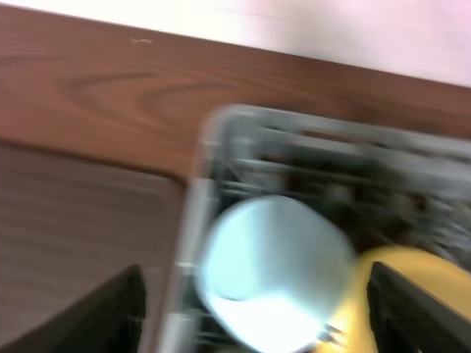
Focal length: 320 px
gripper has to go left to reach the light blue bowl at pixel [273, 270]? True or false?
false
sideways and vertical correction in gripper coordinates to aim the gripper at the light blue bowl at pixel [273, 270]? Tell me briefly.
You'd move 0.6 inches right and 2.9 inches down.
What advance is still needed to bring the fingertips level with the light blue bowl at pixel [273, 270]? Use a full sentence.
To be level with the light blue bowl at pixel [273, 270], the gripper must still advance 3.7 inches.
